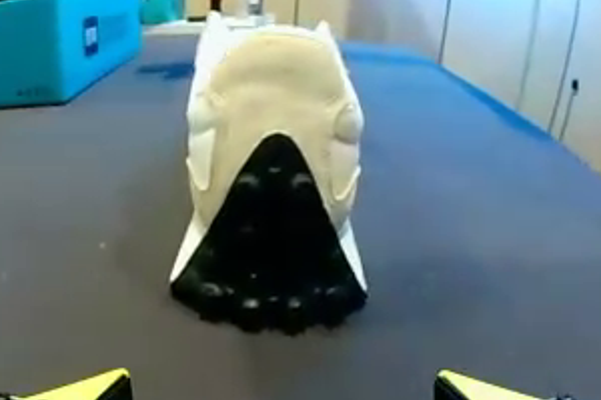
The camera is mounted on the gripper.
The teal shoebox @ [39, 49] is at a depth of 415mm.
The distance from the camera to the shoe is 168mm.
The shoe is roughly 70mm across.
